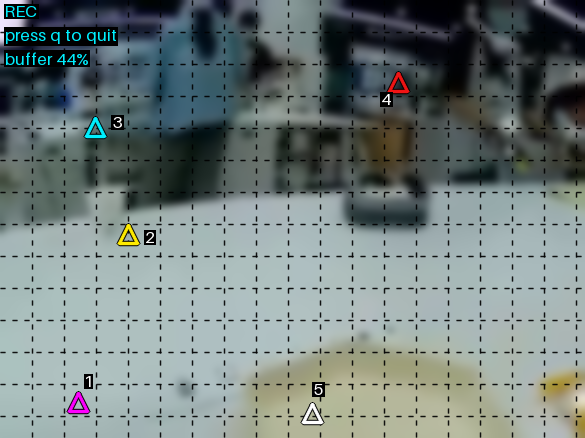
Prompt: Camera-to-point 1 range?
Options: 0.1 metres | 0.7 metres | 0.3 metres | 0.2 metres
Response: 0.3 metres

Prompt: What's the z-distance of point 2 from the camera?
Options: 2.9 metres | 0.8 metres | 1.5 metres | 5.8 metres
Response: 0.8 metres

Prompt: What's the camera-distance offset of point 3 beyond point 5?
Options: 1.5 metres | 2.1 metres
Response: 2.1 metres

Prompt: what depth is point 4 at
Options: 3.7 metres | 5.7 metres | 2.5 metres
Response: 5.7 metres

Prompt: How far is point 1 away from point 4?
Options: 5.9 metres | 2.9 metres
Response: 5.9 metres

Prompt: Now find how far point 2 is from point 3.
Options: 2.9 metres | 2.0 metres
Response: 2.0 metres

